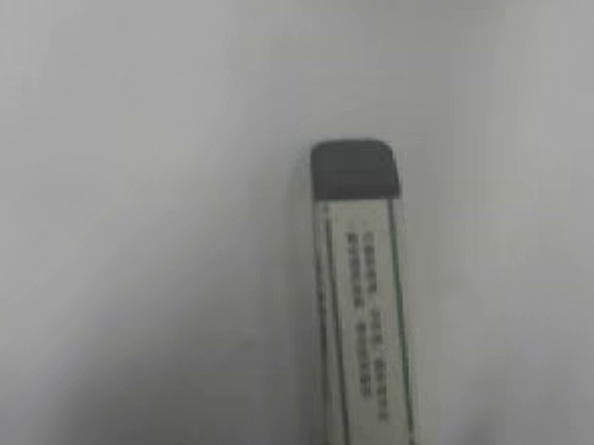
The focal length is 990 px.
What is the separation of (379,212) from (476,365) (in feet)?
0.121

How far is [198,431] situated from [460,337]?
0.170 ft

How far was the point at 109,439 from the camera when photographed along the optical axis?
7.03 inches

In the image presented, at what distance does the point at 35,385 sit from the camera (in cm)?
17.7

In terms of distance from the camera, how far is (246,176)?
0.182 m

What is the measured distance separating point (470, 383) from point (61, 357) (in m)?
0.075

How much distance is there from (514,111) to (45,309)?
0.093 meters

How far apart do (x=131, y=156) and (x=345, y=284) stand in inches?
1.75

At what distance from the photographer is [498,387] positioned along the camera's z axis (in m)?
0.186

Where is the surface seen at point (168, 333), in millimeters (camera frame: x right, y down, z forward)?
(-23, 20, 180)

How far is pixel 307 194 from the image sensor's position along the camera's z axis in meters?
0.183

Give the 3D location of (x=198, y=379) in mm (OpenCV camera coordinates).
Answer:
(-18, 28, 180)

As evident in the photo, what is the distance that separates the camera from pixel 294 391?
0.182 m

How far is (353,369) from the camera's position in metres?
0.174

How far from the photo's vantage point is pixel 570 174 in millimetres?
188

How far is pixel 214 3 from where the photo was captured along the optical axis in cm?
18.1

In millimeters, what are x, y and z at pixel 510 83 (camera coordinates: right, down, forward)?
(41, -26, 187)

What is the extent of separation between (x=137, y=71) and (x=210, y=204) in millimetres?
27
